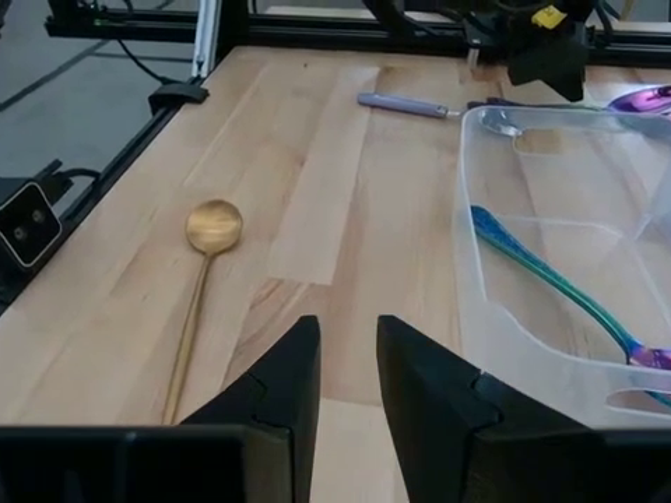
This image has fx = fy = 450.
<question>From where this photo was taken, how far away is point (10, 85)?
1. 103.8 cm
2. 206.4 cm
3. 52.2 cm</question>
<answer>2</answer>
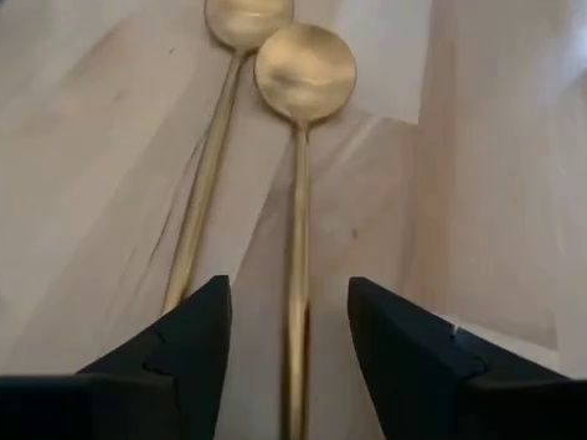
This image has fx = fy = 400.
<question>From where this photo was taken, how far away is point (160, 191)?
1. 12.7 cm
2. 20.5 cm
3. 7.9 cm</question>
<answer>1</answer>
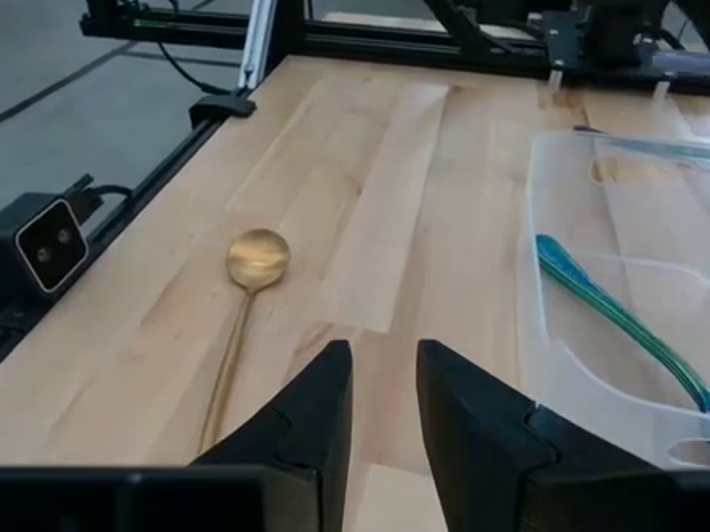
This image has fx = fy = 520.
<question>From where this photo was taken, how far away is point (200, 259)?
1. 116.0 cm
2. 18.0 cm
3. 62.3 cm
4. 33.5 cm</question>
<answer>4</answer>
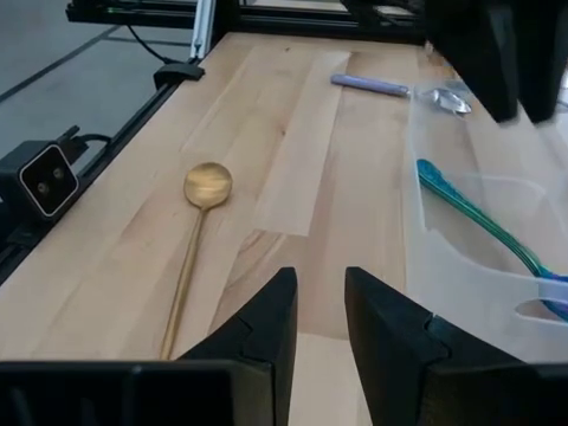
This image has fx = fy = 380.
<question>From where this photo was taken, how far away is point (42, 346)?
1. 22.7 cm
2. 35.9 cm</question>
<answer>1</answer>
